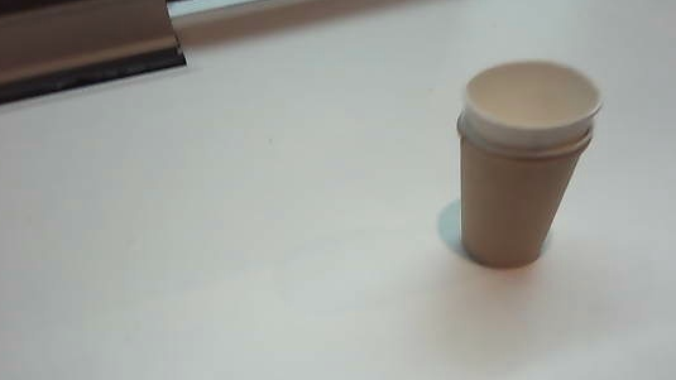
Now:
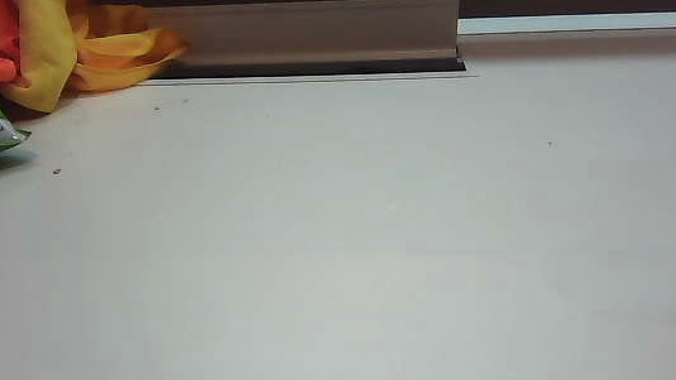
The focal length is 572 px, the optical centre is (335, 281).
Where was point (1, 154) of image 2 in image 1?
out of view
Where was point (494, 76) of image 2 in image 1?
[213, 67]
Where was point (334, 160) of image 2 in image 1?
[69, 205]
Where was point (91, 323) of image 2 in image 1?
out of view
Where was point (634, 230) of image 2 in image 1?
[340, 221]
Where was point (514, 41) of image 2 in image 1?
[229, 17]
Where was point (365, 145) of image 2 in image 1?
[98, 179]
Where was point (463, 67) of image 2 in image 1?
[183, 60]
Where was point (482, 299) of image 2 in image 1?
[224, 328]
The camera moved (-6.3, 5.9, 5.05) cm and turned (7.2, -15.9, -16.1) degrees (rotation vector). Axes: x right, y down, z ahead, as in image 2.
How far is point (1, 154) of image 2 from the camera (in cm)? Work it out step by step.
In image 1: out of view, so can't triangulate
Estimated depth ~ 51.2 cm
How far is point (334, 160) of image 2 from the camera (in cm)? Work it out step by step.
In image 1: (69, 205)
Lens distortion: small
Corrected for the turn = (69, 205) rotated by (-7.2, 15.9, 16.1) degrees = (263, 237)
Disparity in y = 237 - 160 = 77 px
Pixels from centre = 237 - 281 = -44 px
Depth = (focal length * move down - pixels from centre * move ahead) / disparity = (572 * 5.9 - (-44) * 5.05) / 77 = (3374.8 - (-222.2)) / 77 = 3597 / 77 = 46.7 cm
